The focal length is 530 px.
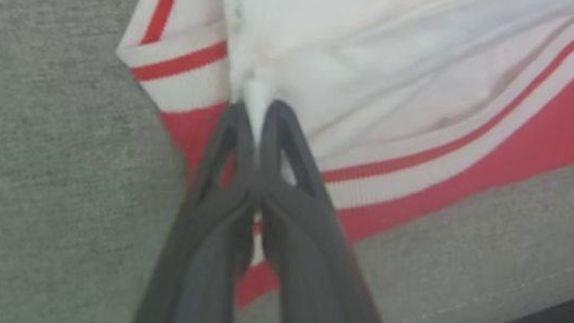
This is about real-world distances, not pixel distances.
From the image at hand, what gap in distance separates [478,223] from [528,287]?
32 mm

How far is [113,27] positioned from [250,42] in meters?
0.032

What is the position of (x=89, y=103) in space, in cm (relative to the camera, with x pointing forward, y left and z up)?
(11.8, 4.5, 1.3)

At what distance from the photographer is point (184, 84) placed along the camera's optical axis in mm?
121

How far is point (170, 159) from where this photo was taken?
12.6 cm

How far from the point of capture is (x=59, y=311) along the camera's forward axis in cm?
12.5

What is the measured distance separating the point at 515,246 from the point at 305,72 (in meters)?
0.092

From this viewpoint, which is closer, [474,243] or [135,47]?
[135,47]

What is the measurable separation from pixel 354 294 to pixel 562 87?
11.9cm

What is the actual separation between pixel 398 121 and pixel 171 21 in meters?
0.065

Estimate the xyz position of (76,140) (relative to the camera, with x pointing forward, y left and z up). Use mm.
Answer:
(119, 47, 5)

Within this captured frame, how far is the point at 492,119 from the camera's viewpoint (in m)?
0.150

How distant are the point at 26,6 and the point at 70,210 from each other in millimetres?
47

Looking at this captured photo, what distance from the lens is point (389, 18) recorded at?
0.428ft

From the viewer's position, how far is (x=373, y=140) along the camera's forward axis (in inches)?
5.56

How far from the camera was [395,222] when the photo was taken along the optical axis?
0.149m

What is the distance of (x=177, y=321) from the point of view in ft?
0.214

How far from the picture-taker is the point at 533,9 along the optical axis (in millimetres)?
141

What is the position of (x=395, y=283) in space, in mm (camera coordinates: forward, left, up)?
(156, -30, -34)
